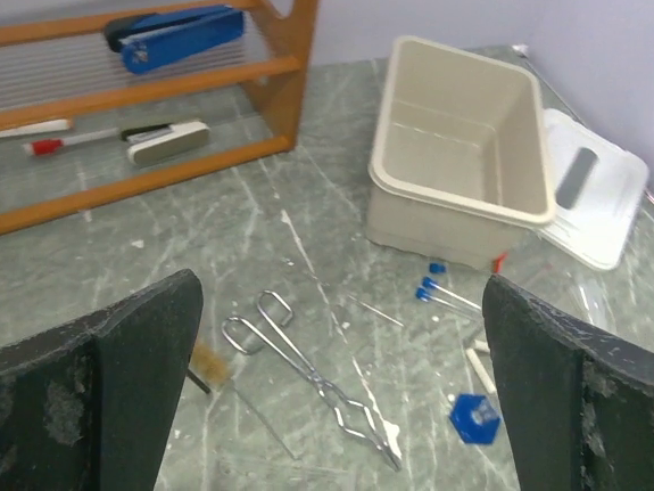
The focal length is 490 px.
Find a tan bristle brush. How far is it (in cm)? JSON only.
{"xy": [209, 365], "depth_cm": 49.5}
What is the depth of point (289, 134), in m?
0.681
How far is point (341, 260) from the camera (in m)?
0.621
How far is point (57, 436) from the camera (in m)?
0.078
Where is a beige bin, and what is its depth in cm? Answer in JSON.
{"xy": [460, 169], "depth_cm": 76.1}
